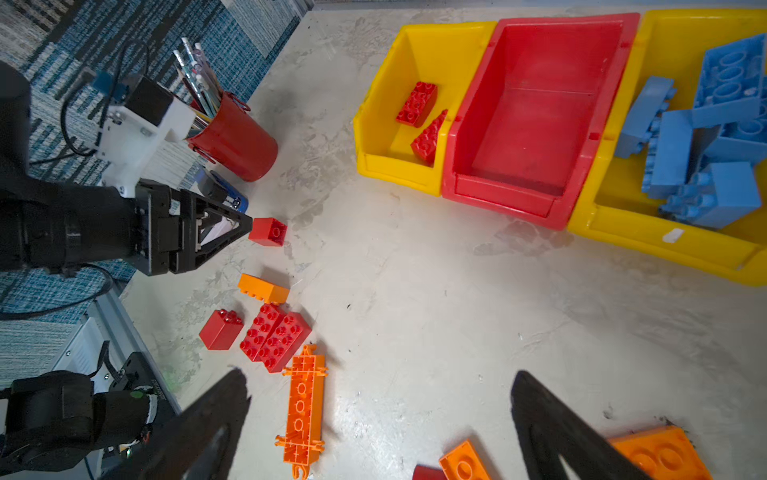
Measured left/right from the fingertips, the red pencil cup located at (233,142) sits 23.2 centimeters to the left.
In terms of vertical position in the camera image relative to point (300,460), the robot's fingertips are further up.
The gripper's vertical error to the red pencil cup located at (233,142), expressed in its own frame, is 2.4 centimeters up.
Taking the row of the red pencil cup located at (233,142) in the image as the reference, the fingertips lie below it.
